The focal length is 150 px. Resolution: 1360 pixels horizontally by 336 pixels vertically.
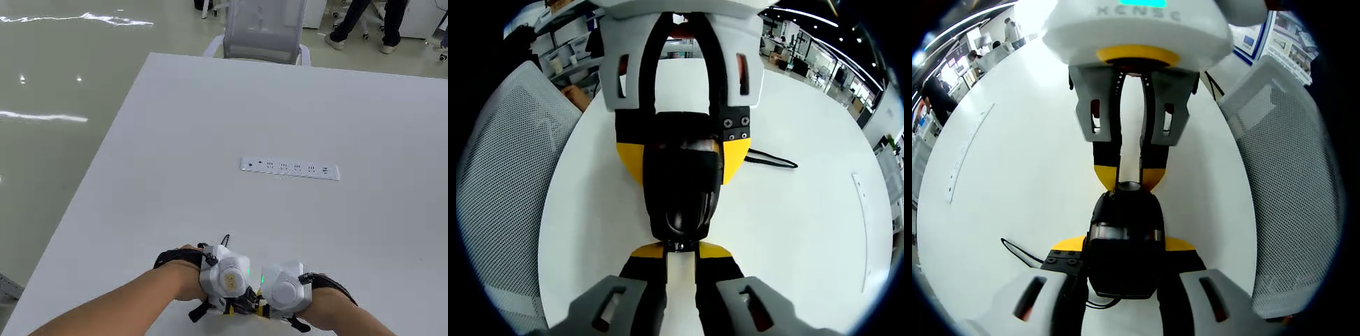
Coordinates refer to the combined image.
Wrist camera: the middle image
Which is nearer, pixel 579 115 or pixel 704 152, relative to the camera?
pixel 704 152

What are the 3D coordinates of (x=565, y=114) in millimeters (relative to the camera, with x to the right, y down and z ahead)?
(-221, -112, 198)

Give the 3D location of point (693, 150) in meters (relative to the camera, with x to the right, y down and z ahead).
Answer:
(0.006, -0.011, 0.072)

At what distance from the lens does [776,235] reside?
4.80 inches

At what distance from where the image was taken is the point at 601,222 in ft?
0.427

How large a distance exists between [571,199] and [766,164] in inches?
9.67

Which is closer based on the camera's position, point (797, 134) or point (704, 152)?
point (704, 152)

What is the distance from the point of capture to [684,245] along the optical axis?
0.112 m

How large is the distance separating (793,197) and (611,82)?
20.8 centimetres

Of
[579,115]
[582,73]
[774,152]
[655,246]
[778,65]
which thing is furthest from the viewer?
[778,65]

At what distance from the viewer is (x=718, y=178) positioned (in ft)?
0.245

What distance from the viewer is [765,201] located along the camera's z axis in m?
0.141

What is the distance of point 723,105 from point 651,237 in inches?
4.79

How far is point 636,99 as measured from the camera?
7.5 centimetres

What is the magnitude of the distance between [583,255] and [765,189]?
21.0cm

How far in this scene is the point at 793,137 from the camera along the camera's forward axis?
19.3 cm

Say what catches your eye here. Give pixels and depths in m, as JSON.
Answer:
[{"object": "case", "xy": [684, 186], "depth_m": 0.074}]

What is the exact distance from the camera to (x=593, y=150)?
177mm
